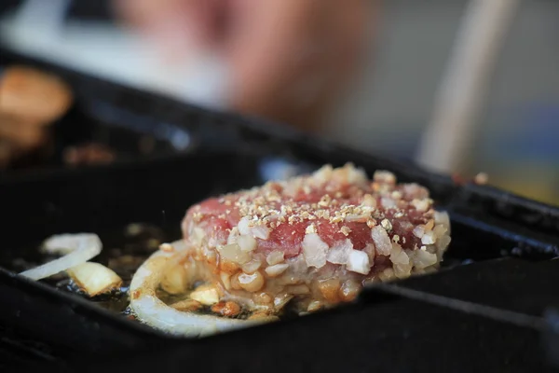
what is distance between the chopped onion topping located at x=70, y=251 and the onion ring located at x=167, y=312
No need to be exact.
Roughly 7cm
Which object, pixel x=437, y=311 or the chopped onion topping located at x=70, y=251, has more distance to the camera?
The chopped onion topping located at x=70, y=251
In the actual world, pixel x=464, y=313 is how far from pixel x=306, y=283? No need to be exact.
Roughly 5cm
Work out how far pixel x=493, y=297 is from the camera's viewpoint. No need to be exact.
Roughly 28cm
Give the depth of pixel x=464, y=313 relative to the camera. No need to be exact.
Roughly 28cm
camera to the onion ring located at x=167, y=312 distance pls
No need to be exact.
Roughly 31cm
